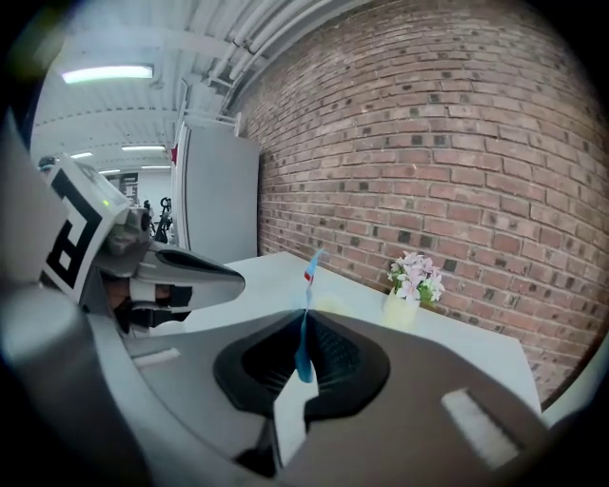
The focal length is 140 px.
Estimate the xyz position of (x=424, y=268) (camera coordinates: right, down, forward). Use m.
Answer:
(0.327, 0.079, 0.330)

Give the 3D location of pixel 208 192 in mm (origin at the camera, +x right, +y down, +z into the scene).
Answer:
(-588, -287, 747)

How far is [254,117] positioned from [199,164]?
0.81 meters

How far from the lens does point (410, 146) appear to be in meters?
0.38

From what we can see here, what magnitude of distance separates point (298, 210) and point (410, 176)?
56.6cm

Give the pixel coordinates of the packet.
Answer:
(303, 347)

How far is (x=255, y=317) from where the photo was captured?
36.0cm

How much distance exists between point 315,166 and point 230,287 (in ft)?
2.29

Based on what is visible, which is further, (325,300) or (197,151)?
(197,151)

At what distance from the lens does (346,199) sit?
0.59 metres

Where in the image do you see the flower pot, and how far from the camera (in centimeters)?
(409, 286), 30.3 centimeters

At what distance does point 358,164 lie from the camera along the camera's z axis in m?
0.52

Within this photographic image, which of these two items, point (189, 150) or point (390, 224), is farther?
point (189, 150)

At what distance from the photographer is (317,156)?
65.8 cm

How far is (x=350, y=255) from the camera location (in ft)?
2.00

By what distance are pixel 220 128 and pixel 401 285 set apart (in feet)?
6.06

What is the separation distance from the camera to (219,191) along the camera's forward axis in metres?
0.79

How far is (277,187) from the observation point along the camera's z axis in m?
0.91
